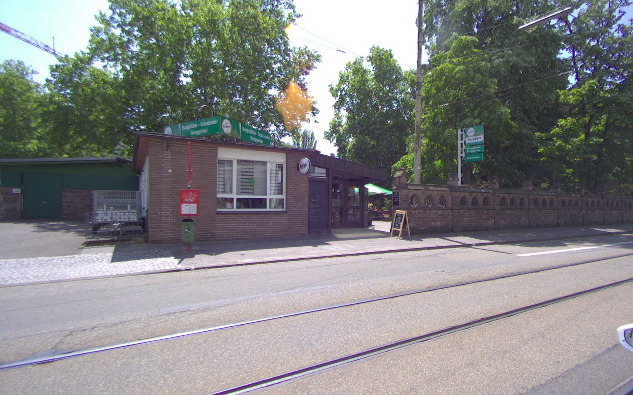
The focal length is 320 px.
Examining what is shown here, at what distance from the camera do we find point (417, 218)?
15040 mm

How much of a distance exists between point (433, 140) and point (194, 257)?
14.8 meters

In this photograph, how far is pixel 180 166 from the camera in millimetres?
10870

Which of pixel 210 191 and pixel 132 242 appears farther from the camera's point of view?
pixel 210 191

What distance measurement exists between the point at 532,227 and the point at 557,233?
2237 millimetres

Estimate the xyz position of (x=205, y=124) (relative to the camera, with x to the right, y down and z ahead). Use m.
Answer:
(-3.98, -2.56, 11.43)

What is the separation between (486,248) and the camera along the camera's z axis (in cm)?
1085

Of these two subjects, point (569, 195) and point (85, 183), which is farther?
point (569, 195)

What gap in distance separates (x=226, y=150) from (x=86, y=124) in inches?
645

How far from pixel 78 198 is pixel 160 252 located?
16254 mm

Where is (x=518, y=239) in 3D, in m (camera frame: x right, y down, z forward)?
(8.63, 1.65, 14.03)

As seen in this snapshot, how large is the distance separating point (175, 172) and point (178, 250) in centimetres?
291

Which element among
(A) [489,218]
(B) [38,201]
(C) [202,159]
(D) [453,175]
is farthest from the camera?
(B) [38,201]

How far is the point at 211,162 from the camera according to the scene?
11.4m

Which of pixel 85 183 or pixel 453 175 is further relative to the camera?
pixel 85 183

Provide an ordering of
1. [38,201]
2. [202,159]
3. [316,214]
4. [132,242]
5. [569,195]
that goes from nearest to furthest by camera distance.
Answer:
[132,242] → [202,159] → [316,214] → [38,201] → [569,195]

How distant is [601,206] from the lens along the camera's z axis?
25.1 meters

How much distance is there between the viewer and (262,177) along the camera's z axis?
42.1 ft

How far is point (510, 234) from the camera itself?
15090 mm

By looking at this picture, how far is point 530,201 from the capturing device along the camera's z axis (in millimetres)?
20005

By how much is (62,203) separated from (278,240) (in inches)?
679

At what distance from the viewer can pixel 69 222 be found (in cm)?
1664

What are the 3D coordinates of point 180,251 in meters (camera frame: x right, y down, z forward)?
(-3.85, 1.40, 9.04)
